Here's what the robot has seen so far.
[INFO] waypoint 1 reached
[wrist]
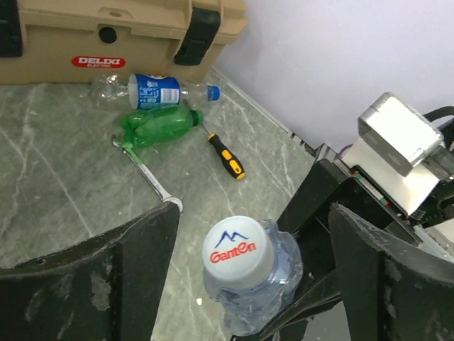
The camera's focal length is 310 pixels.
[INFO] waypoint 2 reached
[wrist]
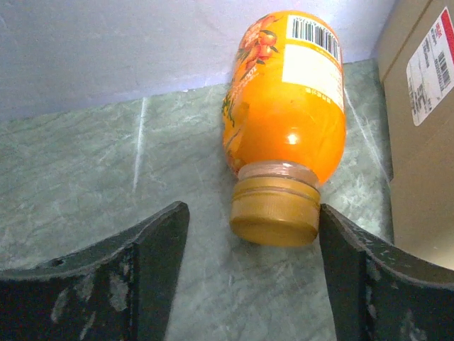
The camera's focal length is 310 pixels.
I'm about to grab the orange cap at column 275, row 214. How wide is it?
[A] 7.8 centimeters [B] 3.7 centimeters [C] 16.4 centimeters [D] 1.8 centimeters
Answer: B
